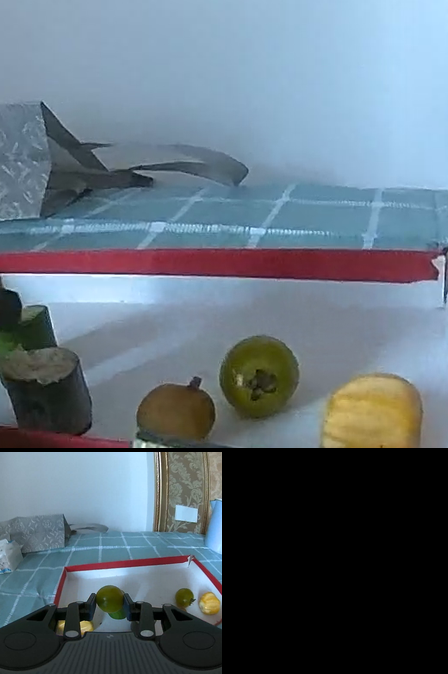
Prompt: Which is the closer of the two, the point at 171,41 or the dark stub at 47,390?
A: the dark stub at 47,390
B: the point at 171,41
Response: A

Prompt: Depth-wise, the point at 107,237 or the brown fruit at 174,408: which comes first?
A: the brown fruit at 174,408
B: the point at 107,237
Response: A

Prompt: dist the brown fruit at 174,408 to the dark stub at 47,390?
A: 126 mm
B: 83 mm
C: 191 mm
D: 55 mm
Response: D

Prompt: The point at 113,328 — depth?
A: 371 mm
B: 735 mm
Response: A

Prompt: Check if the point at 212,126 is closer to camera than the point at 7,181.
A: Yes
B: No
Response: B

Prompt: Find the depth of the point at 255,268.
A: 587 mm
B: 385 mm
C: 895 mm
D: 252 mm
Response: B

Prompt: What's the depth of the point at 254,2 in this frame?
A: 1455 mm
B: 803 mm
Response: B

